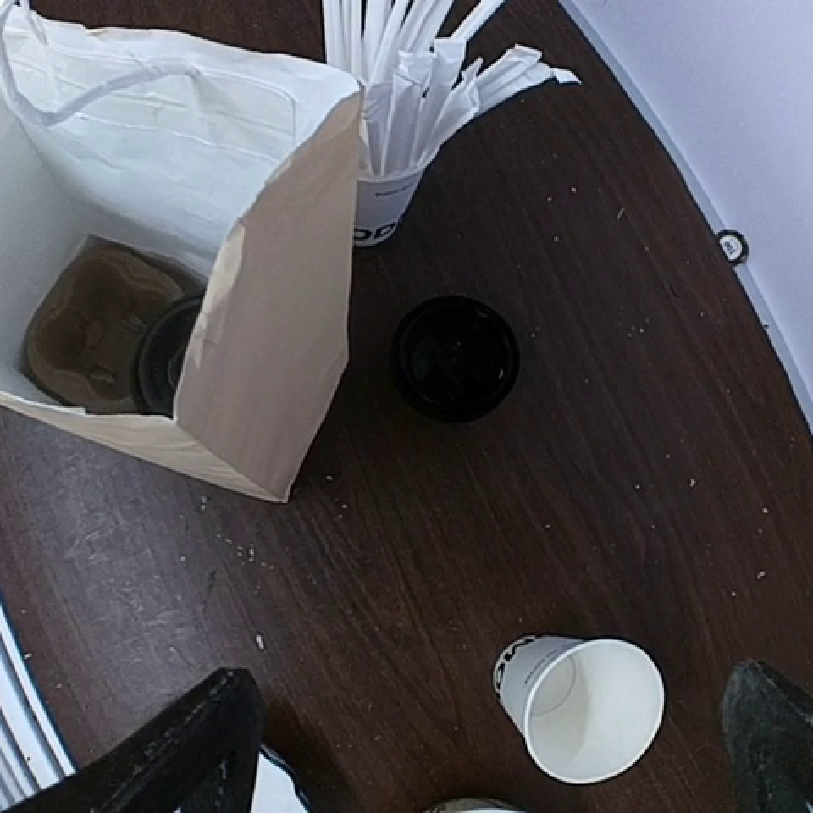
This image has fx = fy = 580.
Q1. Please say if the black lid at x=454, y=348 is on the left or right of the tool. Use a full sentence.
A1. To center on the black lid at x=454, y=348, the arm must translate left.

Q2. Left/right offset of the lidless white cup at x=583, y=702 with respect to the end effector (millimetres)? Use a full sentence.
A2. The lateral shift required before the jaws line up with the lidless white cup at x=583, y=702 is 60 mm to the right.

Q3. If we only count the gripper's forward direction, how far is the black lid at x=454, y=348 from the fingertips (millimetres)? Use a full sentence.
A3. In the gripper's forward direction, the gap from the tips to the black lid at x=454, y=348 measures 331 mm.

Q4. Measured only along the gripper's pointing direction, how far away from the fingertips is the lidless white cup at x=583, y=702 (millimetres)? Use a full sentence.
A4. In the pointing direction, the distance still to close between the jaws and the lidless white cup at x=583, y=702 is 160 mm.

